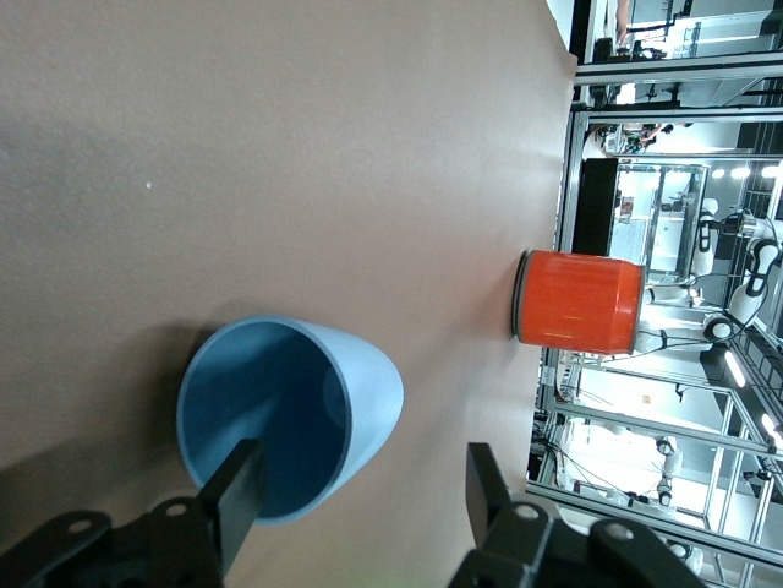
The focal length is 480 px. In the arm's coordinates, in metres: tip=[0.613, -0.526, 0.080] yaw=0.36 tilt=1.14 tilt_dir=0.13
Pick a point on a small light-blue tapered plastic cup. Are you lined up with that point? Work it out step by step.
Small light-blue tapered plastic cup: at (308, 388)
Spot straight below the gripper: (337, 470)
Gap right in the picture: about 0.061 m, ignoring height (the point only appears left of the landing spot because of the viewpoint)
Gap up in the picture: about -0.008 m, ignoring height (the point only appears above the landing spot because of the viewpoint)
Picture right, in the arm's axes = (cos(yaw), sin(yaw)) = (cos(0.36), sin(0.36)) = (0.936, 0.352)
Picture up, in the arm's axes = (-sin(yaw), cos(yaw)) = (-0.352, 0.936)
Move = gap right * picture right + gap up * picture up = 0.061 * (0.936, 0.352) + (-0.008) * (-0.352, 0.936) = (0.060, 0.014) m
Goal = tip + move = (0.613, -0.526) + (0.060, 0.014) = (0.673, -0.512) m
Length of the move = sqrt(0.060^2 + 0.014^2) = 0.062 m
Lined up (within 0.02 m)? 0.062 >= 0.02, so no
